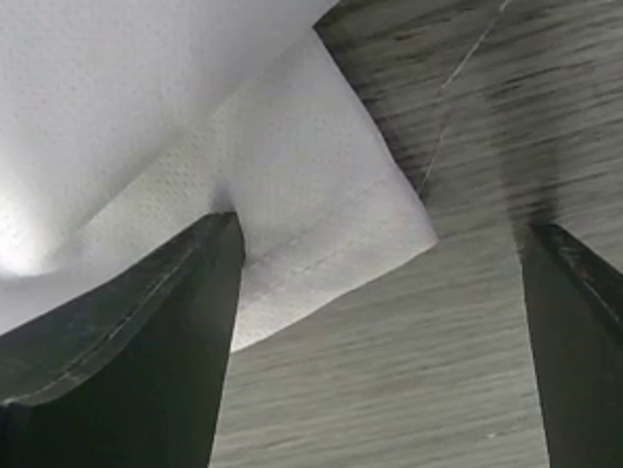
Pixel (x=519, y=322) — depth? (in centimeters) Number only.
16.2
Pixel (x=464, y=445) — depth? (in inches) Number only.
7.3
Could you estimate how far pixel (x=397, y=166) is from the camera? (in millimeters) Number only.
141
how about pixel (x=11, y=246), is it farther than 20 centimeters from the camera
no
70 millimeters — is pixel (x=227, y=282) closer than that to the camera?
no
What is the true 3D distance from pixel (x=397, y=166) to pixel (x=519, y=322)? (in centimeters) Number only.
4.4
